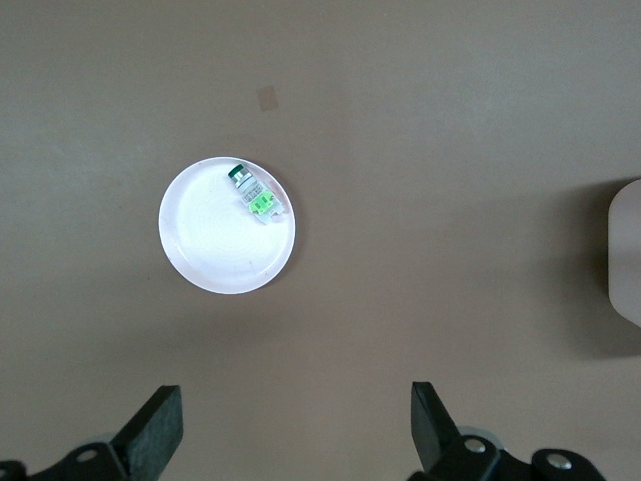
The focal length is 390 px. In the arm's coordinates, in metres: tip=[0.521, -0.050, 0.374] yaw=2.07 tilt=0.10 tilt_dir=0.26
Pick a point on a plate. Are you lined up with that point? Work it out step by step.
Plate: pixel (216, 245)
Where the gripper would land: (323, 238)
Offset right in the picture ≈ -0.149 m
Offset up in the picture ≈ -0.008 m
Picture right, in the arm's axes = (cos(yaw), sin(yaw)) = (cos(2.07), sin(2.07)) = (-0.479, 0.878)
Picture up, in the arm's axes = (-sin(yaw), cos(yaw)) = (-0.878, -0.479)
Move = offset right × picture right + offset up × picture up = -0.149 × (-0.479, 0.878) + (-0.008) × (-0.878, -0.479) = (0.078, -0.127) m
New position = tip + move = (0.521, -0.050) + (0.078, -0.127) = (0.599, -0.177) m
Length of the move = √(0.078² + (-0.127)²) = 0.149 m
Lined up (within 0.02 m)? 0.149 ≥ 0.02, so no
